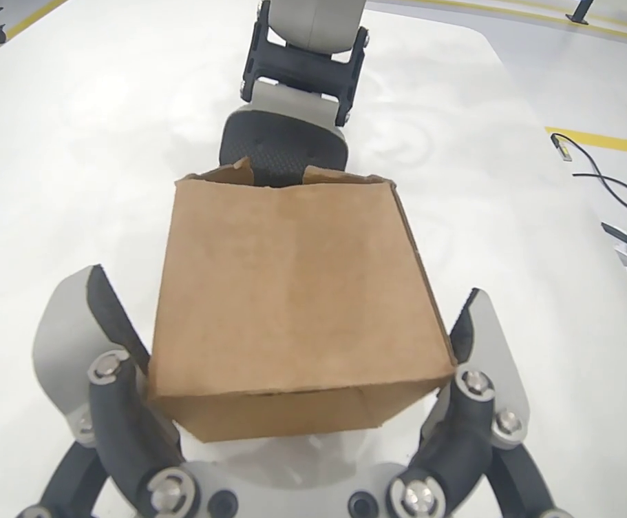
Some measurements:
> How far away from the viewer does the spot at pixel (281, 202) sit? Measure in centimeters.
11.6
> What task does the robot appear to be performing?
The robot appears to be grasping a cardboard box with its gripper.
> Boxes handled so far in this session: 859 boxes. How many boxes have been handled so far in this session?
A total of 859 boxes have been handled so far in this session.
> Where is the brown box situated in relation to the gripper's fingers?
The brown box is between the gripper's fingers.
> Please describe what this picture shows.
The picture shows a brown cardboard box surrounded by the grey and black fingers of a gripper above a smooth white surface, with yellow lines visible on the floor beyond.
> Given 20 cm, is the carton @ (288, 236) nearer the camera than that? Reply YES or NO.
YES.
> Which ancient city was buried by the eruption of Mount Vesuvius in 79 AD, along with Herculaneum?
The ancient city of Pompeii was buried by that eruption.
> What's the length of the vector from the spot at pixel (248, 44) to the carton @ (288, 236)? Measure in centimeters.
37.1
